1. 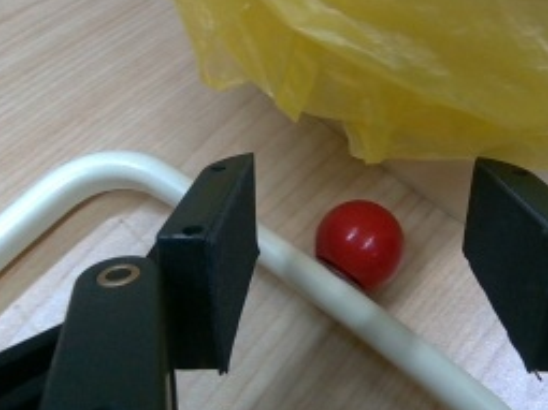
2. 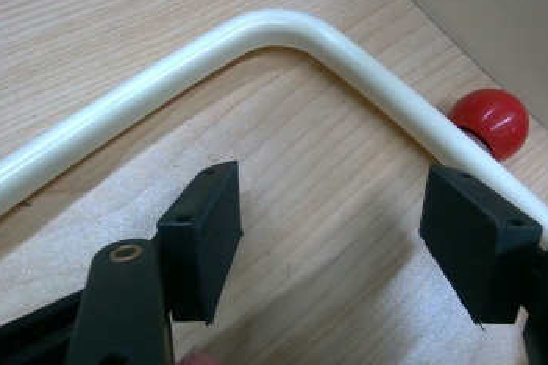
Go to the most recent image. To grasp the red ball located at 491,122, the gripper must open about 2 centimeters.
